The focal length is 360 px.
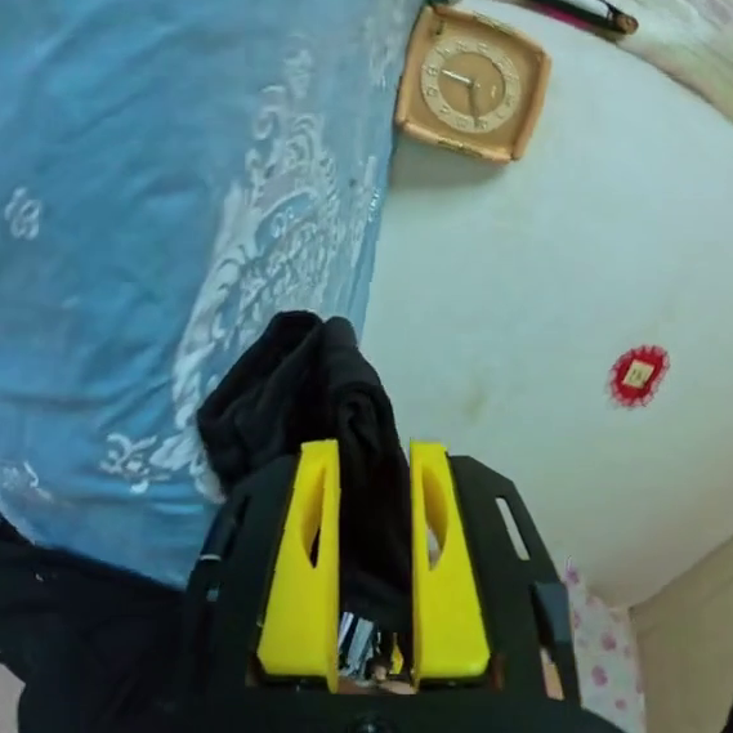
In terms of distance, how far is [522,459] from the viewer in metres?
1.918

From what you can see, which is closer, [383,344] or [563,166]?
[563,166]

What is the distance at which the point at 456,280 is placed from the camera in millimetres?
1520

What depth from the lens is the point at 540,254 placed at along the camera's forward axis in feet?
4.561

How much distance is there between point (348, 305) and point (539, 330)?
88.3 centimetres

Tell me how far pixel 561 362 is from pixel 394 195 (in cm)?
104.8

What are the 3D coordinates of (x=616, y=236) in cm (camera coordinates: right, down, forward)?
(100.2, -59.5, 126.9)

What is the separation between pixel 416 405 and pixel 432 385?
0.475 feet

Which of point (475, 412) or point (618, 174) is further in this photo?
point (475, 412)

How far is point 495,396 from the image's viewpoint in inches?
68.97

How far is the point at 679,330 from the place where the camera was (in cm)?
137.2

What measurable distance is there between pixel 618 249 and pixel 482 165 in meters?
0.651

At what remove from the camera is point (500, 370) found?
1679 mm

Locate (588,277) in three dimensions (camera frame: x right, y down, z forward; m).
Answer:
(0.925, -0.424, 1.383)

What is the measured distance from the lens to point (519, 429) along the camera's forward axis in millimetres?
1824

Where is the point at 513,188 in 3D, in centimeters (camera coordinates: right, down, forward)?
(54.9, -71.5, 129.0)

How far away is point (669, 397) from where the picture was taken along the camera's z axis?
1541 millimetres

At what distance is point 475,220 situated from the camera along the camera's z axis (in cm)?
138.3

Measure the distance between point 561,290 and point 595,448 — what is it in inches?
38.59

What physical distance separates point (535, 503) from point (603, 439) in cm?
62.3
